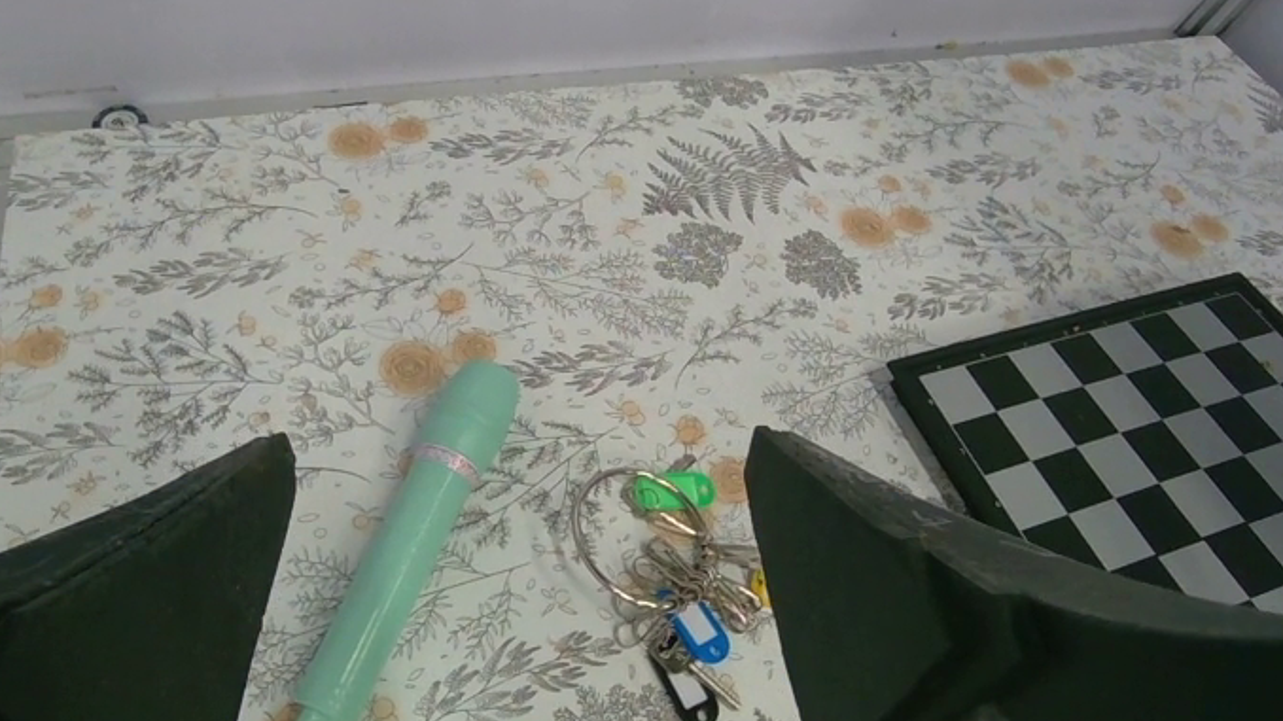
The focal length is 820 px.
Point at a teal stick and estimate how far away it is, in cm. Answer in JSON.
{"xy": [472, 417], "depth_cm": 44.2}
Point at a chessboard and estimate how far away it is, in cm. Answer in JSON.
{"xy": [1123, 421], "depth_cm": 51.0}
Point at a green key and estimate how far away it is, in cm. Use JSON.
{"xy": [655, 498], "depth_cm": 46.6}
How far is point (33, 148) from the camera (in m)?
0.569
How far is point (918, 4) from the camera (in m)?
0.731
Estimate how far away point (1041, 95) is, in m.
0.725
